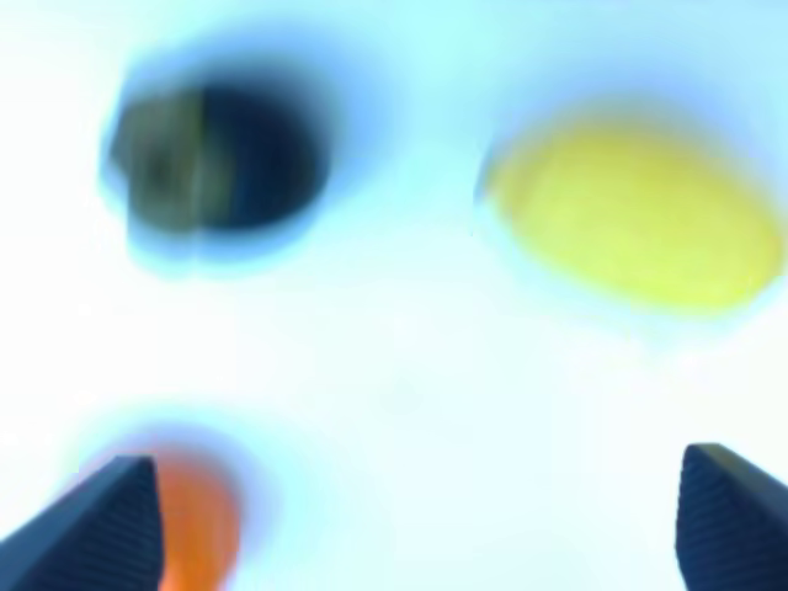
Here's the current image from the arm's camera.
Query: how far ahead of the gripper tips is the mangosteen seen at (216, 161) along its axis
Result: Approx. 102mm
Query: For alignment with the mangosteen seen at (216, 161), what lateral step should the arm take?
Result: 52mm to the left
